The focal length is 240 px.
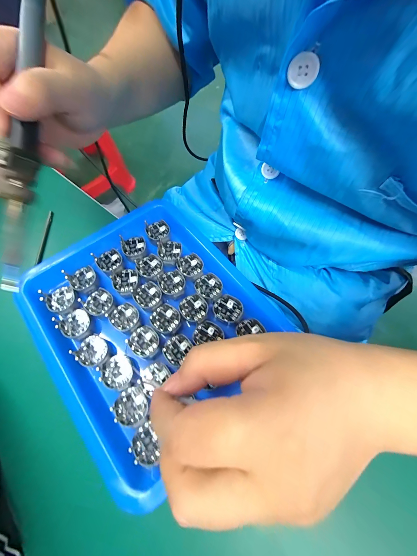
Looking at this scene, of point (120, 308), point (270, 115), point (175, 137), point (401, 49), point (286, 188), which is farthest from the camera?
point (175, 137)

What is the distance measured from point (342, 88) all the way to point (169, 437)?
22.6 centimetres

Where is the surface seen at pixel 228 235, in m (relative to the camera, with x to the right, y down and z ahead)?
(0.030, -0.064, 0.358)

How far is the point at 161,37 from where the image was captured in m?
0.293

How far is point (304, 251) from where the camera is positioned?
266mm

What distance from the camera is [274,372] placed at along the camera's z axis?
0.114 metres

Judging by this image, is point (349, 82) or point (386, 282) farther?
point (386, 282)

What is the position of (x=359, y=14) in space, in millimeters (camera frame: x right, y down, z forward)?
(77, -134, 121)

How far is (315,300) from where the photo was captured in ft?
0.948

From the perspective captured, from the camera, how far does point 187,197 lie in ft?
1.420

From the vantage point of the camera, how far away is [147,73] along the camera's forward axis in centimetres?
28.0

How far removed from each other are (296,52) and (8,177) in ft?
0.682

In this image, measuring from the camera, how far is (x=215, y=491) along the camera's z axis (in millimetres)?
95

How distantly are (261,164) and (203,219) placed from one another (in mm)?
146

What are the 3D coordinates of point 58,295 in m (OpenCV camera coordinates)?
(-0.146, 0.017, 0.230)

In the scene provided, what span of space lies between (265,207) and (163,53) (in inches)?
9.56

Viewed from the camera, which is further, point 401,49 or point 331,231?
point 331,231

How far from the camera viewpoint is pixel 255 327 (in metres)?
0.216

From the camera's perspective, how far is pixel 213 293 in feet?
0.761

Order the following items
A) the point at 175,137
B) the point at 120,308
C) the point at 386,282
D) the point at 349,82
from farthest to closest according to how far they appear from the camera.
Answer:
1. the point at 175,137
2. the point at 386,282
3. the point at 120,308
4. the point at 349,82

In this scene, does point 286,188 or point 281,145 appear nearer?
point 281,145

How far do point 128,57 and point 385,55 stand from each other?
0.834ft

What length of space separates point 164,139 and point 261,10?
1.143 m
